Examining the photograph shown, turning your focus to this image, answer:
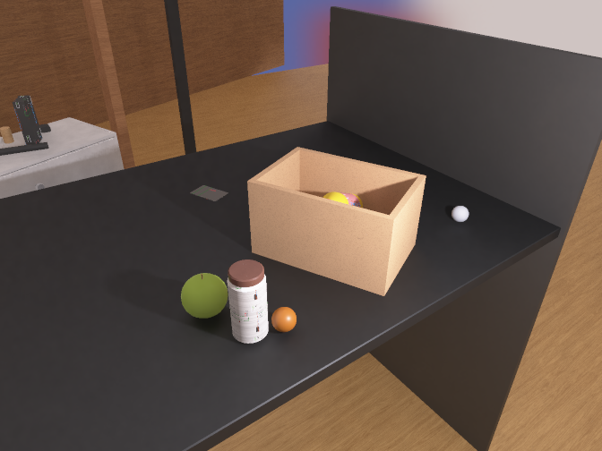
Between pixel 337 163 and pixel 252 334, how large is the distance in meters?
0.432

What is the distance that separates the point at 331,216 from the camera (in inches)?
33.64

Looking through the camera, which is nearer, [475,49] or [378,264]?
[378,264]

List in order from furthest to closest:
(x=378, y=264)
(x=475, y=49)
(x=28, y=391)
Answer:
1. (x=475, y=49)
2. (x=378, y=264)
3. (x=28, y=391)

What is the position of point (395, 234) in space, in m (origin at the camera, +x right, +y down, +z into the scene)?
(0.170, 0.017, 0.832)

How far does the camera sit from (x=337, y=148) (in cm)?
148.8

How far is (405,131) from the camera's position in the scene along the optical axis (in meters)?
1.417

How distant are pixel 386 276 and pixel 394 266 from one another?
0.156ft

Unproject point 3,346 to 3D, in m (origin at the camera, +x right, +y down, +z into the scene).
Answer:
(-0.483, 0.197, 0.780)

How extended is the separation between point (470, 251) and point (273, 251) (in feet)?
1.409

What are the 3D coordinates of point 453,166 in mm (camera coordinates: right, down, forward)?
(434, -166, 1305)

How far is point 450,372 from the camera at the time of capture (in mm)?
1589

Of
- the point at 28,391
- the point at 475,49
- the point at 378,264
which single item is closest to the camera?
the point at 28,391

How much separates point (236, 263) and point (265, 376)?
181mm

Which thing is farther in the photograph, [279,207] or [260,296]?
[279,207]

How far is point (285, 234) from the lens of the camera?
3.057ft

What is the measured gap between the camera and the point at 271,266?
0.962 m

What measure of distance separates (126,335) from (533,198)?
0.964 m

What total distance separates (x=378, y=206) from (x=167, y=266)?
0.463m

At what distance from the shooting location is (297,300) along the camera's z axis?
0.873m

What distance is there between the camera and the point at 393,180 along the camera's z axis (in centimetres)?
96.8

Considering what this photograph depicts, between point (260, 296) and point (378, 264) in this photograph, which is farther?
point (378, 264)

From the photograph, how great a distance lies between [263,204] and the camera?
0.921 m
